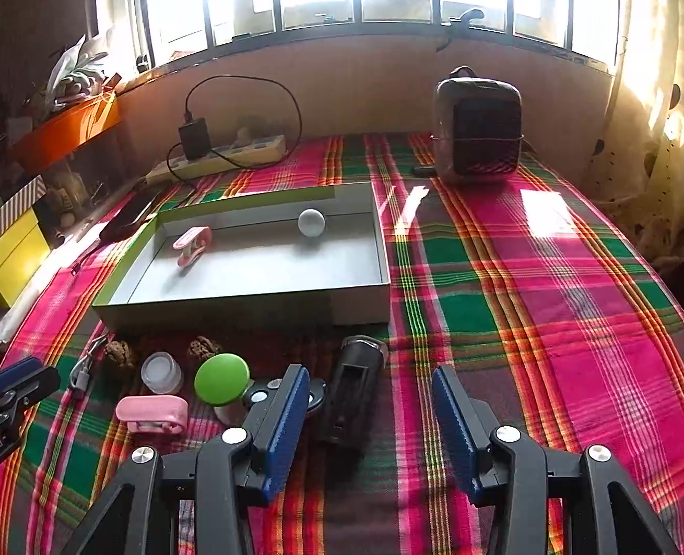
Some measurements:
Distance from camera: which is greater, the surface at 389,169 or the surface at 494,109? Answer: surface at 389,169
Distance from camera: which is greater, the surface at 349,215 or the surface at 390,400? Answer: surface at 349,215
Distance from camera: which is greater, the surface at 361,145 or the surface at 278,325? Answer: surface at 361,145
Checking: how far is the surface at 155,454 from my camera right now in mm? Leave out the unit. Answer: 65
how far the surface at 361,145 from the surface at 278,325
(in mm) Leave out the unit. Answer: 392
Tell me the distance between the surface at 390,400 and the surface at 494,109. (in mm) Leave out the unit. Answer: 325
